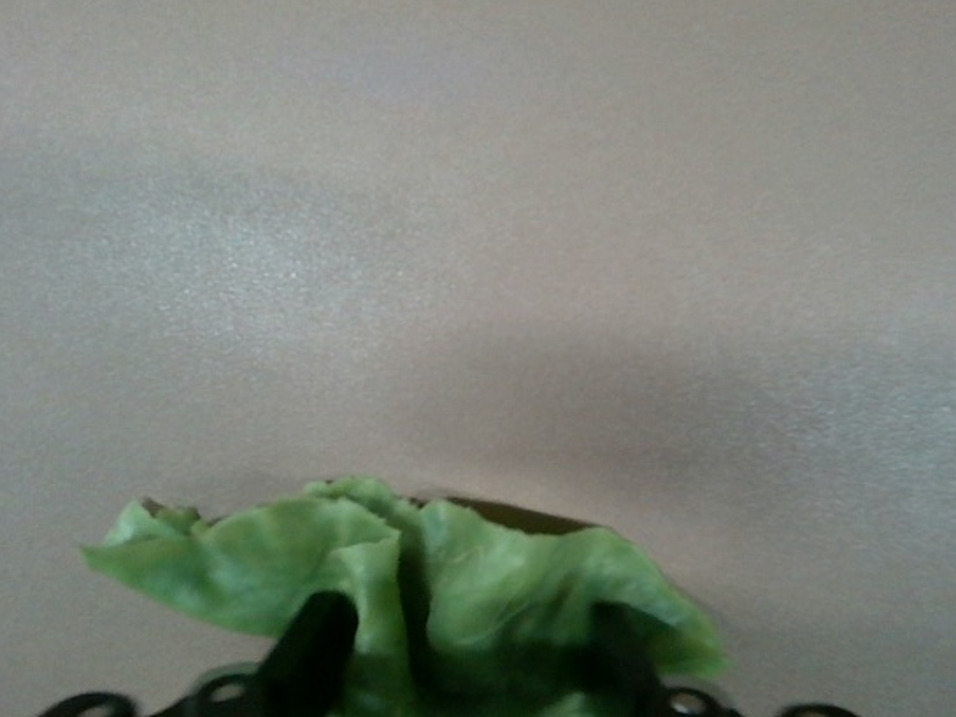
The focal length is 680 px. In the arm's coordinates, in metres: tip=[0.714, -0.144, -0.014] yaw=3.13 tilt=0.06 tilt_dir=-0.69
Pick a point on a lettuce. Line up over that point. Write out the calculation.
Lettuce: at (451, 638)
Where the gripper would land: (464, 650)
Gap right in the image ≈ 0.002 m
Gap up in the image ≈ 0.017 m
Image right, in the arm's axes = (cos(yaw), sin(yaw)) = (cos(3.13), sin(3.13)) = (-1.000, 0.012)
Image up, in the arm's axes = (-sin(yaw), cos(yaw)) = (-0.012, -1.000)
Move = gap right * image right + gap up * image up = 0.002 * (-1.000, 0.012) + 0.017 * (-0.012, -1.000) = (-0.002, -0.017) m
Goal = tip + move = (0.714, -0.144) + (-0.002, -0.017) = (0.712, -0.161) m
Length of the move = sqrt((-0.002)^2 + (-0.017)^2) = 0.017 m
Lined up to begin with (within 0.02 m)? 0.017 < 0.02, so yes
